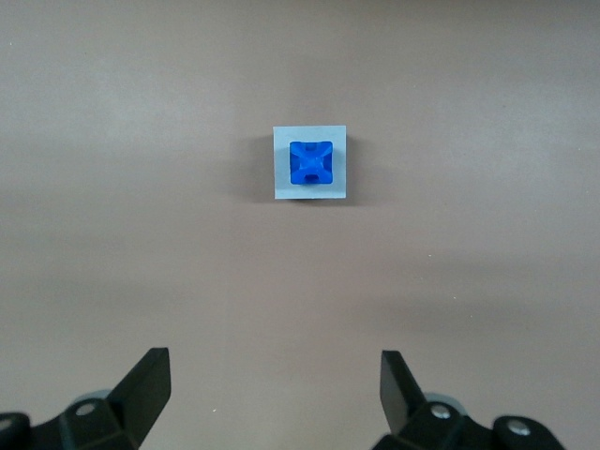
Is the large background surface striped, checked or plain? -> Mostly plain
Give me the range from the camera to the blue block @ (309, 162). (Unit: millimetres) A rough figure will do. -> ~433 millimetres
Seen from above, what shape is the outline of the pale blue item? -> The pale blue item has a square outline.
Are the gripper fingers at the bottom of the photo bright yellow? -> No, they're black.
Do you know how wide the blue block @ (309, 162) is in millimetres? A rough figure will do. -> ~51 millimetres
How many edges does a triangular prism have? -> A triangular prism has nine edges.
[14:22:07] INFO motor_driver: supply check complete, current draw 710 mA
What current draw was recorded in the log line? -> The log line recorded a current draw of 710 mA.
